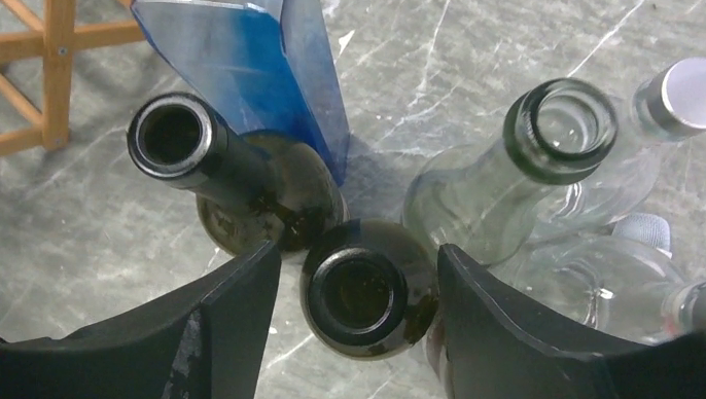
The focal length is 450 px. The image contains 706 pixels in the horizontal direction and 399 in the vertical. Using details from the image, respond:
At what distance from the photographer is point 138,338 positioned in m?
0.069

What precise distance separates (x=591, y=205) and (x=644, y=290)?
0.226ft

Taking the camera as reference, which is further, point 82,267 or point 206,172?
point 82,267

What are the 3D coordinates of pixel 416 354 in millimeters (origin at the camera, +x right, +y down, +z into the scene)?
(57, 139, 401)

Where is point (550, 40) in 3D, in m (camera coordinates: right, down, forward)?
(0.202, -0.163, 0.446)

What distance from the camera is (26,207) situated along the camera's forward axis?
17.83 inches

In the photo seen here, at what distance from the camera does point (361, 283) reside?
0.435ft

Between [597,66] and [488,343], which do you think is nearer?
[488,343]

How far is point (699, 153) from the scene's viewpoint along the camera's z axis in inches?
16.32

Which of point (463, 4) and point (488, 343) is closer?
point (488, 343)

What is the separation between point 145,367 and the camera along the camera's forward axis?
6.7 centimetres

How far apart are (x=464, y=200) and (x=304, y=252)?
9.0 cm

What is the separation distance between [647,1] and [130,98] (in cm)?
54.7

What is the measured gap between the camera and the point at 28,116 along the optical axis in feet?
1.475

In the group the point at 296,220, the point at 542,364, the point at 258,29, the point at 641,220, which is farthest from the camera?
the point at 641,220

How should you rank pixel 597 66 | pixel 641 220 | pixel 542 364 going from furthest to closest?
pixel 597 66, pixel 641 220, pixel 542 364

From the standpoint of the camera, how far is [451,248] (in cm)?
13.3

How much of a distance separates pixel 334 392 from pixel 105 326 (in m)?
0.354

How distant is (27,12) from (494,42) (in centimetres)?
42.6

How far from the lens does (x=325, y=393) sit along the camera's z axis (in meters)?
0.401

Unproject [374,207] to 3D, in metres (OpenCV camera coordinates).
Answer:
(0.021, 0.007, 0.428)

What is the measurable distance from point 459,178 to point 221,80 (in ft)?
0.402

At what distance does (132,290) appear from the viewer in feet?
1.411
